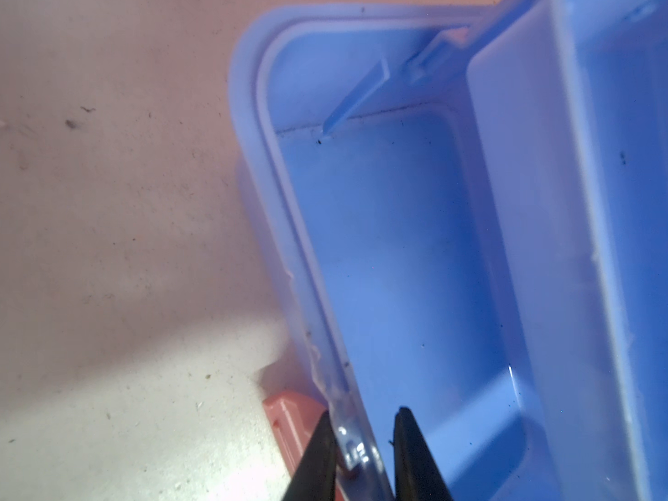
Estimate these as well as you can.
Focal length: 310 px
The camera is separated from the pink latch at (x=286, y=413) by 133 millimetres.
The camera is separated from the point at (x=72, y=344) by 116 millimetres.
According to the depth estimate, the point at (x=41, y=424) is 112 millimetres from the camera.
